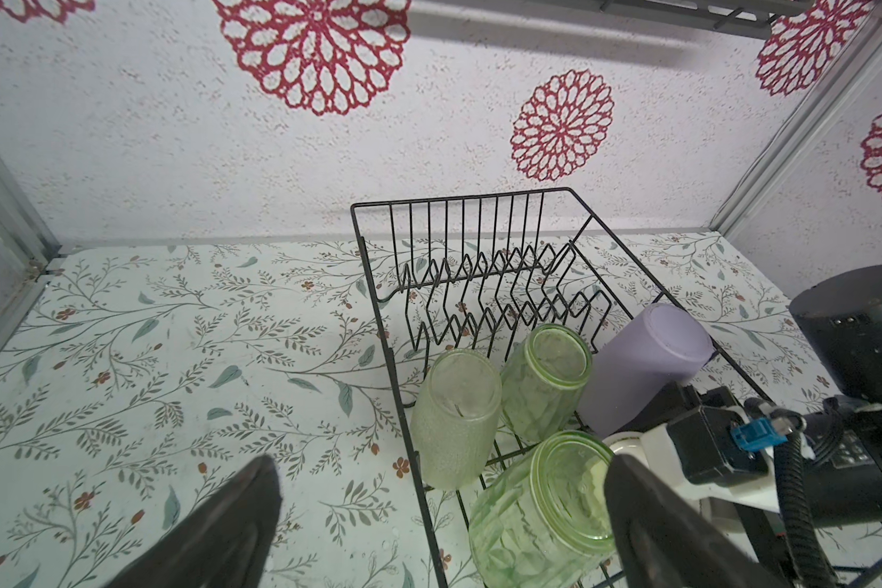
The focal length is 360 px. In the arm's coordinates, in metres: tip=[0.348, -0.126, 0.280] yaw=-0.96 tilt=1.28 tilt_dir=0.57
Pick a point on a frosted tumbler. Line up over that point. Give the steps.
Frosted tumbler: at (454, 419)
Spot straight below the gripper: below the image
Error right in the image ≈ 0.029 m
Error up in the image ≈ 0.083 m
Image right, in the arm's axes = (cos(yaw), sin(yaw)) = (cos(-0.96), sin(-0.96)) = (0.574, -0.819)
Image up, in the arm's axes = (-sin(yaw), cos(yaw)) = (0.819, 0.574)
Move = error right · image right + error up · image up = 0.029 · (0.574, -0.819) + 0.083 · (0.819, 0.574) = (0.085, 0.024) m
Target = tip + move = (0.348, -0.126) + (0.085, 0.024) = (0.433, -0.102) m
Distance to move = √(0.085² + 0.024²) = 0.088 m
Lined up before moving (within 0.02 m)? 0.088 ≥ 0.02, so no
